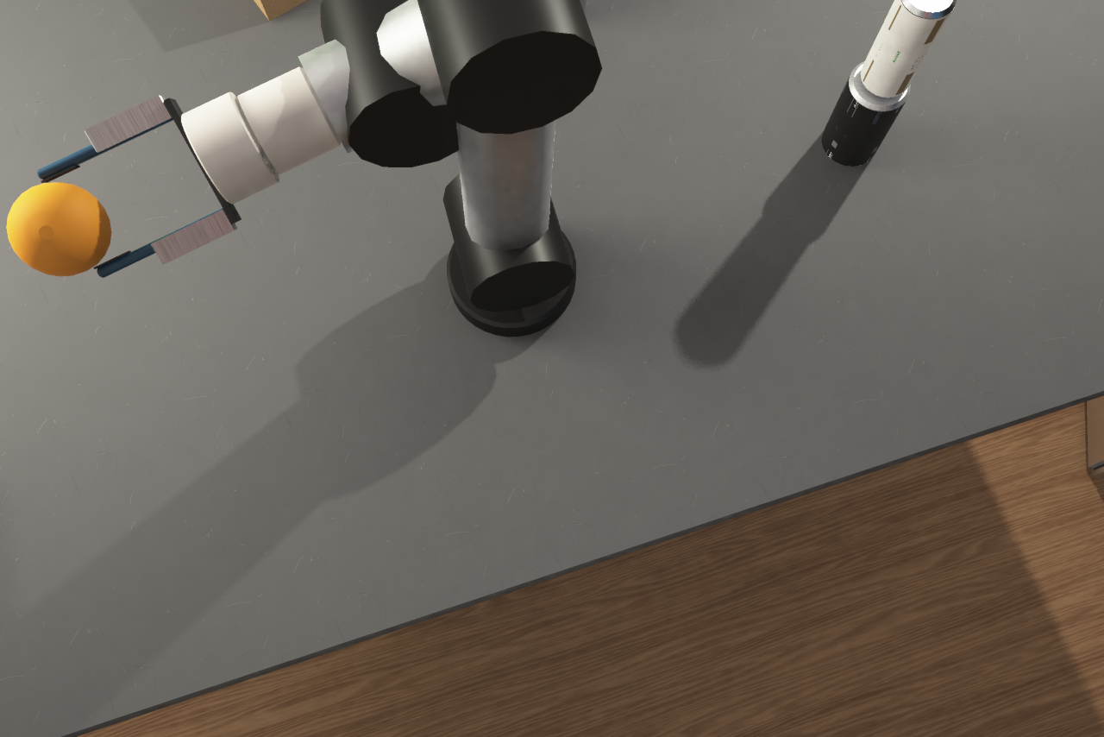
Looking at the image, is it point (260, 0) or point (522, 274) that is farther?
point (260, 0)

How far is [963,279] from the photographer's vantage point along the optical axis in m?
1.083

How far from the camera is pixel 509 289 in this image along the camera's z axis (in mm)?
963

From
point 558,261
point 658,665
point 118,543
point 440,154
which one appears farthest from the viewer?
point 658,665

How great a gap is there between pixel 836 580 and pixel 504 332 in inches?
43.57

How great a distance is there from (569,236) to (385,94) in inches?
16.53

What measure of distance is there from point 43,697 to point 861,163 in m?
1.052

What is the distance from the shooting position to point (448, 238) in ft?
3.623

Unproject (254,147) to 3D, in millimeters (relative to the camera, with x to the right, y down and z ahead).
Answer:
(-230, -171, 738)

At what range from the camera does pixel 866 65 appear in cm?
100.3

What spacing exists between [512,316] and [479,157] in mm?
285

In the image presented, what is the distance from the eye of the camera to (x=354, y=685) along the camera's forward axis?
5.910 feet

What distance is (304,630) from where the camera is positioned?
0.965 m

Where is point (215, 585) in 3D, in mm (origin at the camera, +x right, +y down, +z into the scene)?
(-346, 223, 980)

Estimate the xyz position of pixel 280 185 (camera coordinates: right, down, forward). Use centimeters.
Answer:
(-32.1, -21.7, 112.8)

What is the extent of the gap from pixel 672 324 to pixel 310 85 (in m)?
0.489

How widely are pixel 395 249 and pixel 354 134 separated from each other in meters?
0.357

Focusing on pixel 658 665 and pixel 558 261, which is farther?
pixel 658 665

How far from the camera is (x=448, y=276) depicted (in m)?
1.054

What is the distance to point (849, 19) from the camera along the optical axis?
1.198 meters

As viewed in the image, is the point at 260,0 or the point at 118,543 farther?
the point at 260,0

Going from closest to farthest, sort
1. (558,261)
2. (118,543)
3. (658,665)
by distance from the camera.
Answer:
(558,261) → (118,543) → (658,665)

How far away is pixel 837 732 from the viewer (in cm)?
176.9
